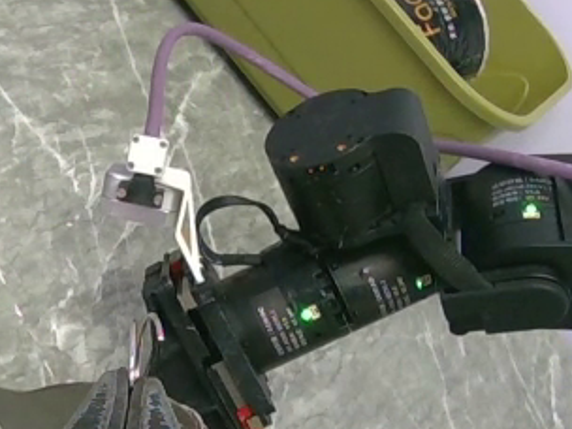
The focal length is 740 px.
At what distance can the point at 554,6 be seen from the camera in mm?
869

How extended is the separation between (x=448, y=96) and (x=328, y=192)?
0.308m

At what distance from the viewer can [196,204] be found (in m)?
0.598

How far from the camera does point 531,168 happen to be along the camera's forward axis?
1.228 ft

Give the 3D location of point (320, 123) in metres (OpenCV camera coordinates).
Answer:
(0.014, -0.040, 0.344)

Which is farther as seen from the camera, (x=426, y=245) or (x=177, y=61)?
(x=177, y=61)

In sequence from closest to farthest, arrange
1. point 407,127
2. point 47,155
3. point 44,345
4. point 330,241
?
point 407,127 < point 330,241 < point 44,345 < point 47,155

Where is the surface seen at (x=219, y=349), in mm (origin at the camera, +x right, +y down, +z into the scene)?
(-33, 66, 360)

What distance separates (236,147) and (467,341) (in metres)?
0.291

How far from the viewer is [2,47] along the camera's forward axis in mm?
556

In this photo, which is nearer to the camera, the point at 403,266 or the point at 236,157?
the point at 403,266

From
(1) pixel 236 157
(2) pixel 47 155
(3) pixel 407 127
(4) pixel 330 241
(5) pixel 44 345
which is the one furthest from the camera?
(1) pixel 236 157

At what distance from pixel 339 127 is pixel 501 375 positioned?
19.07 inches

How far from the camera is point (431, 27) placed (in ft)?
2.203

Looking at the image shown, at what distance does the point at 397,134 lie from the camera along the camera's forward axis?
32.3cm

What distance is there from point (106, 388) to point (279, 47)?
22.93 inches

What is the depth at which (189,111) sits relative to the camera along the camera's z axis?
657mm

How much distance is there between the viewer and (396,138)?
32.3 cm

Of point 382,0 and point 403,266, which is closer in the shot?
point 403,266

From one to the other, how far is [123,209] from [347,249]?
11.4 centimetres

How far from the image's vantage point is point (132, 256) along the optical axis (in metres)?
0.522

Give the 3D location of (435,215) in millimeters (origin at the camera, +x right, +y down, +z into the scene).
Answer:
(65, 1, 347)

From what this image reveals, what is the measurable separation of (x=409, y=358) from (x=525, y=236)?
33.4cm
